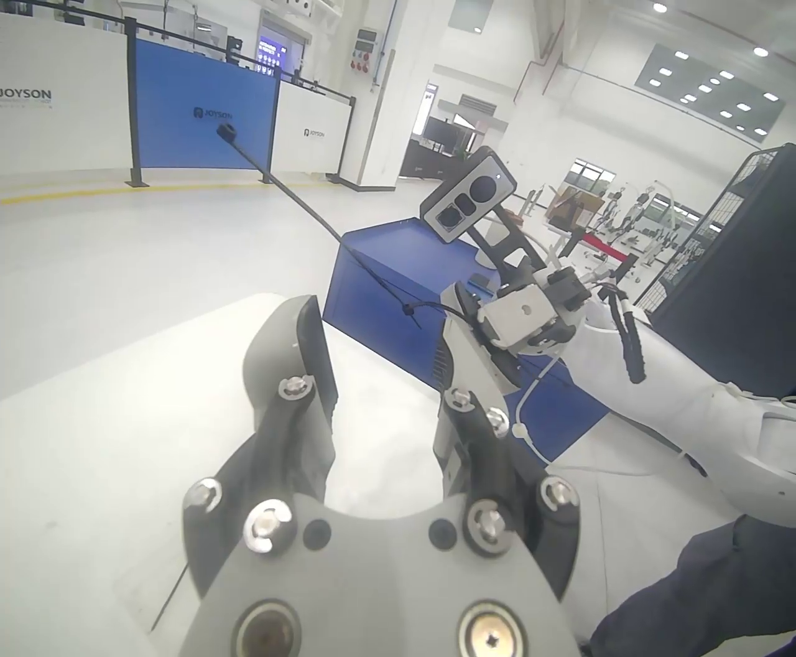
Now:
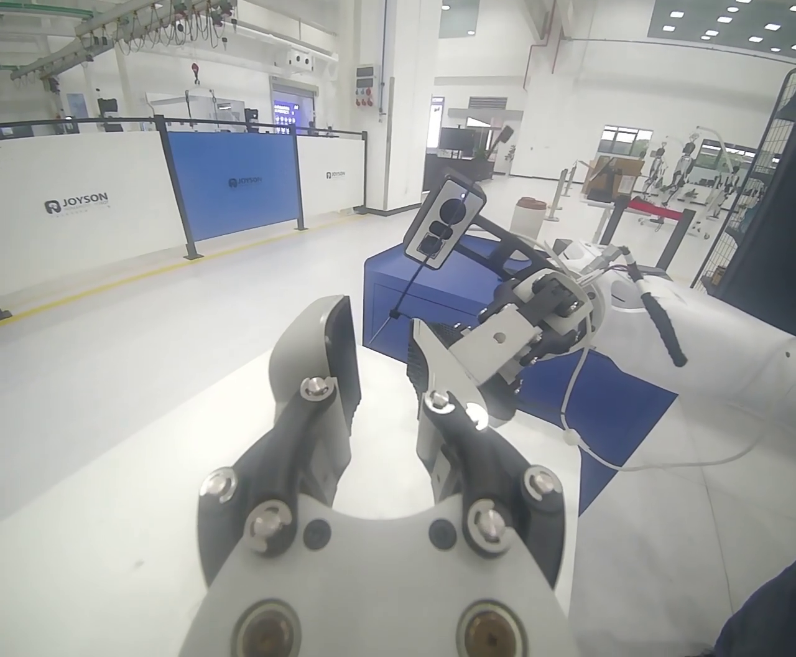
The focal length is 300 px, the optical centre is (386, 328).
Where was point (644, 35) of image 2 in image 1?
[632, 82]
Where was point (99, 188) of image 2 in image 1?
[43, 84]
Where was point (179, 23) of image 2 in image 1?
out of view
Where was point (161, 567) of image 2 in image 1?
[78, 530]
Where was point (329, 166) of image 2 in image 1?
[309, 123]
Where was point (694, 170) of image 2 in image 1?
[641, 219]
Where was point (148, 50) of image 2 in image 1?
out of view
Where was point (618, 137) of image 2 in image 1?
[584, 172]
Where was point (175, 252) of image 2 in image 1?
[115, 175]
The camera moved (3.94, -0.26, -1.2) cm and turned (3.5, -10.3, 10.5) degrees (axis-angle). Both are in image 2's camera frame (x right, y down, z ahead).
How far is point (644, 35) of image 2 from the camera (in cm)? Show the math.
In image 1: (632, 82)
Lens distortion: too large to triangulate
Depth ≈ 416.7 cm
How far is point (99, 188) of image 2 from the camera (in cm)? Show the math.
In image 1: (43, 84)
Lens distortion: too large to triangulate
Depth ≈ 212.2 cm
